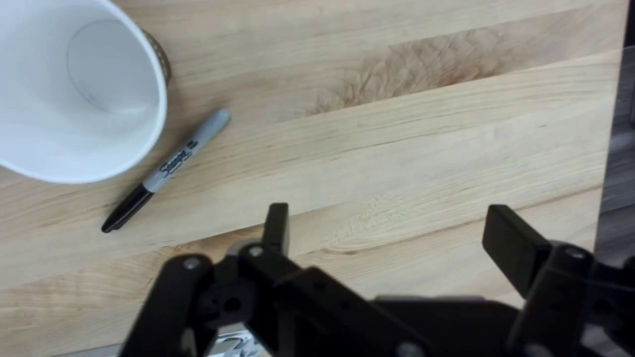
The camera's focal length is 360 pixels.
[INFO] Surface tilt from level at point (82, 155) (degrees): 85 deg
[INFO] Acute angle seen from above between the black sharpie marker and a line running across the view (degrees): 41 deg
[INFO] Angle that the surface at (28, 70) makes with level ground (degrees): 87 deg
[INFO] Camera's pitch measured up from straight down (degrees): 24 deg
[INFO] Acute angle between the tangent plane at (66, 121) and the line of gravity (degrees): 4 deg
